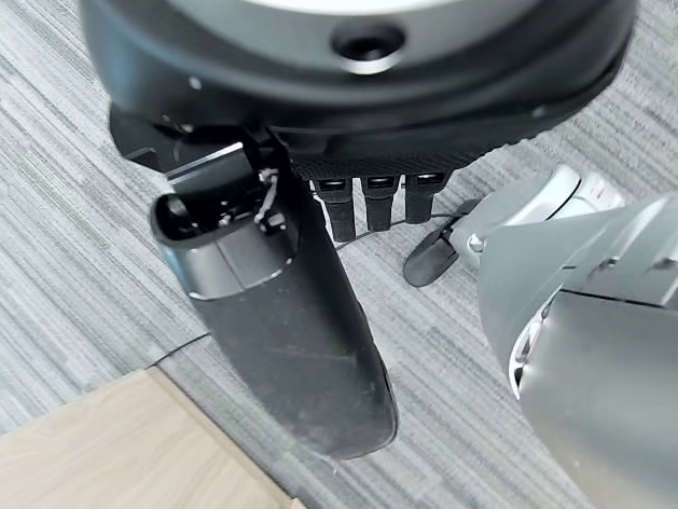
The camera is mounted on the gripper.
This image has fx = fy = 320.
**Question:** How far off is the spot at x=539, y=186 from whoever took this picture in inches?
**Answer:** 13 inches.

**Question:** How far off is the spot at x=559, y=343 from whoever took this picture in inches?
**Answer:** 5 inches.

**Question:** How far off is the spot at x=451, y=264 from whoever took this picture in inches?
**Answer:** 22 inches.

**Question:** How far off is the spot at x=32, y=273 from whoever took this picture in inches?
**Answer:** 30 inches.

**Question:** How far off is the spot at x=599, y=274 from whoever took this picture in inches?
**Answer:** 5 inches.

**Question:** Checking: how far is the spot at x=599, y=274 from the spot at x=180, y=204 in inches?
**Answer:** 6 inches.

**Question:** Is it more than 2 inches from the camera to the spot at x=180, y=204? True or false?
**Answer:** True.

